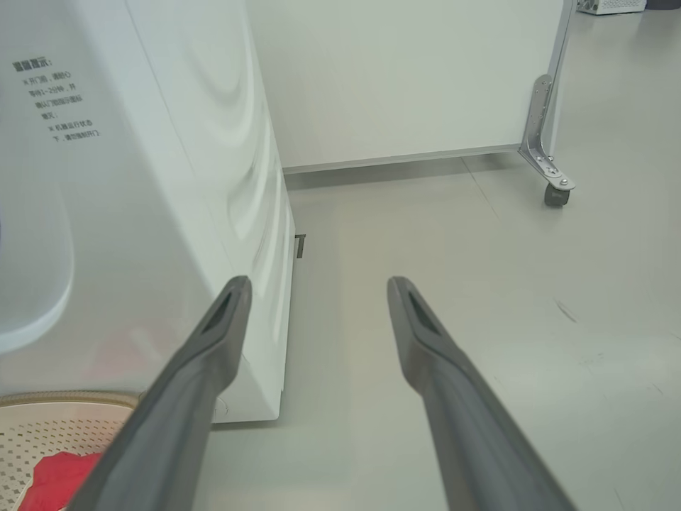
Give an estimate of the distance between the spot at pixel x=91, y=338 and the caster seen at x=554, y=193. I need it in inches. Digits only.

33.7

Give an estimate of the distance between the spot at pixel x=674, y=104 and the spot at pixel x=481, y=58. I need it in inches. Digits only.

33.3

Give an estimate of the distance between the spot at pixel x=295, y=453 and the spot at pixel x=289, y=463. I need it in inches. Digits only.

0.5

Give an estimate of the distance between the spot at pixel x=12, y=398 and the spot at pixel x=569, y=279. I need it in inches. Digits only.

33.4

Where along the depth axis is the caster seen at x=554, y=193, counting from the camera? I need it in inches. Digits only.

30.7

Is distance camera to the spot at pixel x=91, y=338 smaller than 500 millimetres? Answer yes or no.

yes

